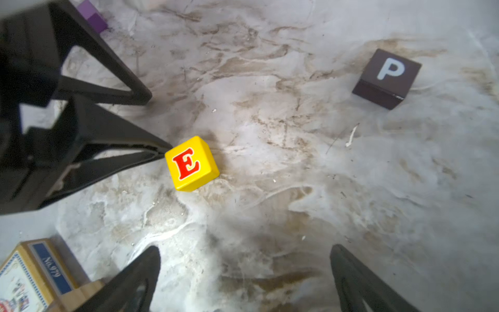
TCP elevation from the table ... 0.028 meters
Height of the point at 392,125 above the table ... 0.000 meters
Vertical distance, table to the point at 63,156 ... 0.075 meters
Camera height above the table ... 0.132 meters
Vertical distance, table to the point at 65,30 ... 0.069 meters
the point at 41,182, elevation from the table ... 0.071 meters
